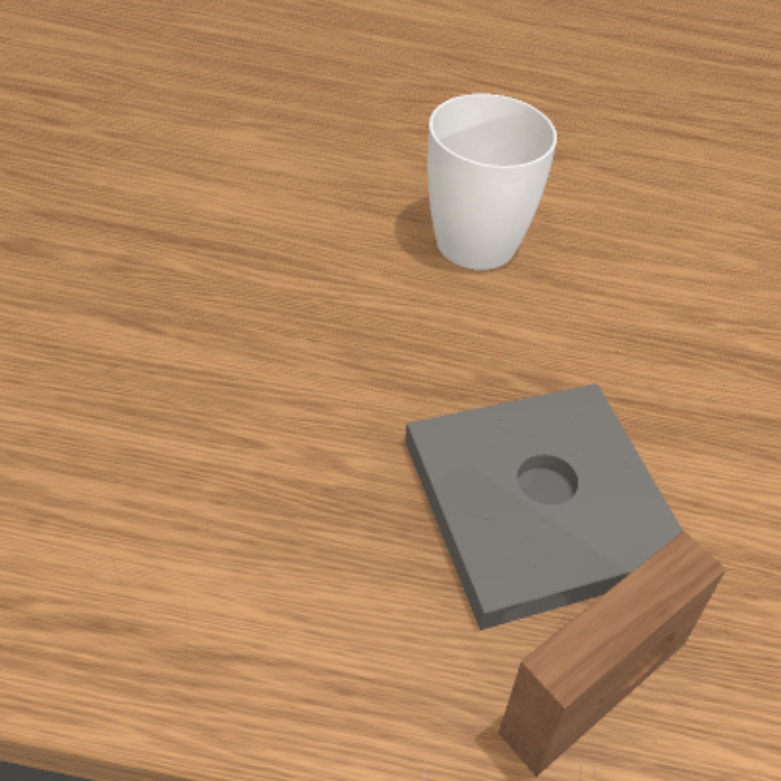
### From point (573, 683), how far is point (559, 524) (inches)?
4.9 in

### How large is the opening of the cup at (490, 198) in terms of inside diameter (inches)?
3.0 in

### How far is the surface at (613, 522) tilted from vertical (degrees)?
90°

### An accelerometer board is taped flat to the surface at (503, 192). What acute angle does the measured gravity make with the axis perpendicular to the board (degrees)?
87°

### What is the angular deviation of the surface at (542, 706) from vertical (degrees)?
0°

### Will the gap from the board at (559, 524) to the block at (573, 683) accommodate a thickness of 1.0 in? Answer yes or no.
no

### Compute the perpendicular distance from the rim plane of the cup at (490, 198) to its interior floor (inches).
3.6 in

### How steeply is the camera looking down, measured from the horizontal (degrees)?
48°

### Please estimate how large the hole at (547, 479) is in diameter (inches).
1.3 in

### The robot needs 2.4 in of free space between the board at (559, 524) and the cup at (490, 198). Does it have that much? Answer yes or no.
yes

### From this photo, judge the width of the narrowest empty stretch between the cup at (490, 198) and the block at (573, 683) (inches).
9.9 in

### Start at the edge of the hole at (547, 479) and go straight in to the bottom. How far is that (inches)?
0.5 in

